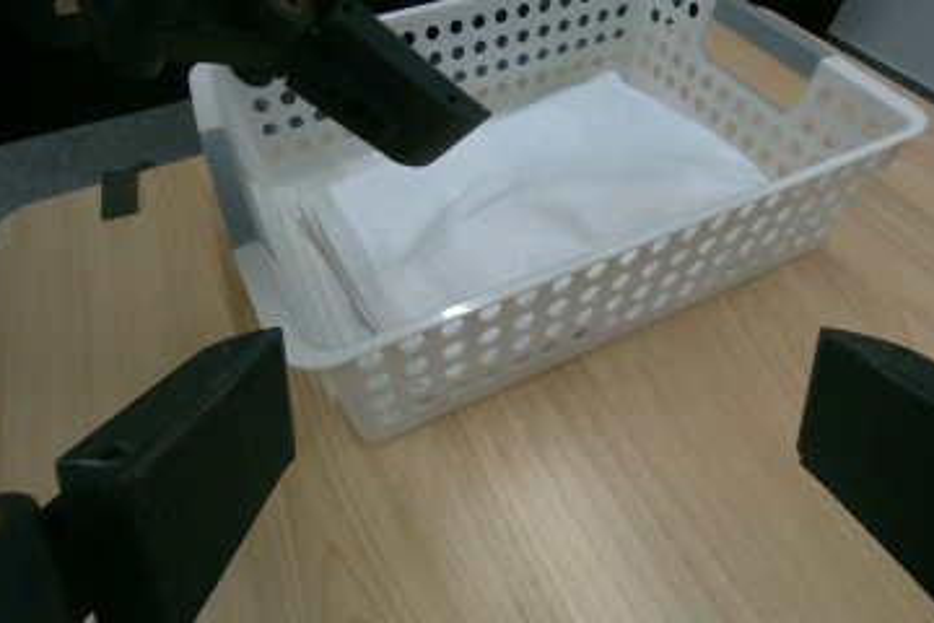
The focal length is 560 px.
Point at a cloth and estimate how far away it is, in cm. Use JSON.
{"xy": [587, 167], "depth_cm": 31.6}
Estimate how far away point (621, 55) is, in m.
0.395
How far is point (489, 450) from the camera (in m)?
0.243
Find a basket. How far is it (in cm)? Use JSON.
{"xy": [520, 50], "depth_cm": 35.8}
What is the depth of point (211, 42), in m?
0.097
